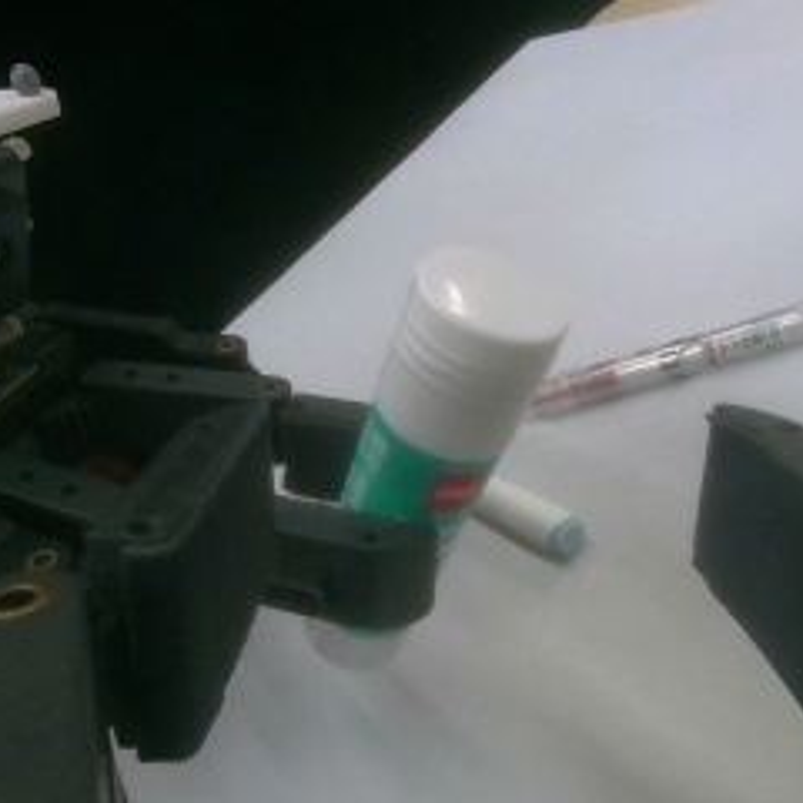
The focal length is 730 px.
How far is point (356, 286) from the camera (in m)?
0.423
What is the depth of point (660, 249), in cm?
29.6
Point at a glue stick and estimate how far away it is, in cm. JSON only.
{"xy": [483, 326], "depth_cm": 10.7}
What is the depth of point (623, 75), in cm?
43.2
